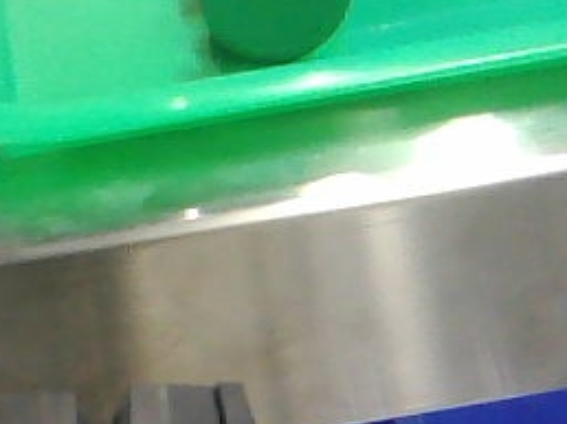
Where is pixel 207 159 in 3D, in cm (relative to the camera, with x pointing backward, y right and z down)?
(-21.5, -1.5, -1.0)

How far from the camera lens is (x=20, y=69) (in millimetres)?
296

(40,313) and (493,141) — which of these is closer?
(40,313)

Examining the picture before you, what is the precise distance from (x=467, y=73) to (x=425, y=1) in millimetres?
96

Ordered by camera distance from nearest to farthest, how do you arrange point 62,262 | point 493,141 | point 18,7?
point 62,262 < point 493,141 < point 18,7

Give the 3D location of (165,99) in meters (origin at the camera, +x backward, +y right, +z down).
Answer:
(-0.221, -0.024, -0.023)

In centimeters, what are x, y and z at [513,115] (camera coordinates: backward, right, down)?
(-22.4, 4.4, -1.9)

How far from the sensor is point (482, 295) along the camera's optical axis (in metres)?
0.206

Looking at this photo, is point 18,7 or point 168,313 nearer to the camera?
point 168,313

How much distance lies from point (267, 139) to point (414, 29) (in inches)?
3.89

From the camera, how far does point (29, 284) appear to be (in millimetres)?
184

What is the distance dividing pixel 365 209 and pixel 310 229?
0.010 meters

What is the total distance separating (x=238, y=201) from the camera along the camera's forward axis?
0.646 ft

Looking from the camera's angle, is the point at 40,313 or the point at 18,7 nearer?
the point at 40,313

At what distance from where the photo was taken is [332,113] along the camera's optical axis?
0.745ft

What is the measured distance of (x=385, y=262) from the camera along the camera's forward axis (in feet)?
0.651

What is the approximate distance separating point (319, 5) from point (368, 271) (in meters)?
0.101

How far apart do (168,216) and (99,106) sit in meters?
0.038

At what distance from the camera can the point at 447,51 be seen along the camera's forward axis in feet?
0.766

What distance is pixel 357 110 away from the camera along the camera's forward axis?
22.8cm

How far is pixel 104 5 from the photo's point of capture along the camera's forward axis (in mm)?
333

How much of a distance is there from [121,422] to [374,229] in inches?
3.83

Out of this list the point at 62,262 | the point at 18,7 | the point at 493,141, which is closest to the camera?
the point at 62,262
